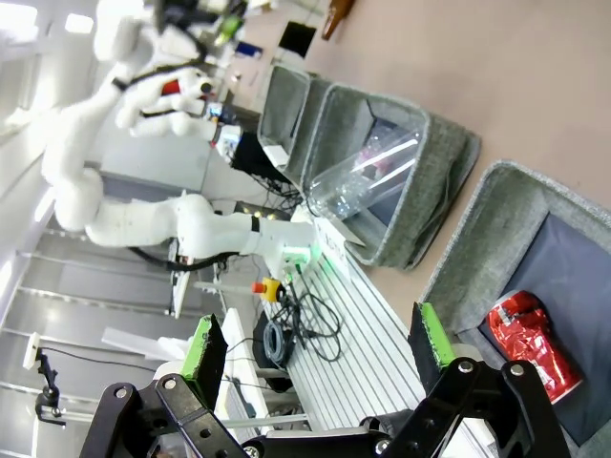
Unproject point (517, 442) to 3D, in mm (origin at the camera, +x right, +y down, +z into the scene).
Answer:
(59, 55, 70)

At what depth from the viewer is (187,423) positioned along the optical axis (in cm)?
7.8

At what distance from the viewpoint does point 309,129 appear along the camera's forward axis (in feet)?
2.319

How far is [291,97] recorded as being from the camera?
90.9 centimetres

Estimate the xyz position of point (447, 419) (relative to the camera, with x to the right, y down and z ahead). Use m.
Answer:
(0.037, 0.045, 0.074)

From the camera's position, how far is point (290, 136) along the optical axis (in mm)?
942

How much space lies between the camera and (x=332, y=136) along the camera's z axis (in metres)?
0.660

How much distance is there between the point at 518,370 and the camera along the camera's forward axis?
0.283 ft

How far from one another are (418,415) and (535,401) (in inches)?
1.38

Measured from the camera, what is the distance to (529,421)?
67mm

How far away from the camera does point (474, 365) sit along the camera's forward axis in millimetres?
94

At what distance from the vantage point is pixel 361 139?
2.163 ft

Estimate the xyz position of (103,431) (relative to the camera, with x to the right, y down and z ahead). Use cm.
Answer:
(-5.2, 5.1, 7.2)
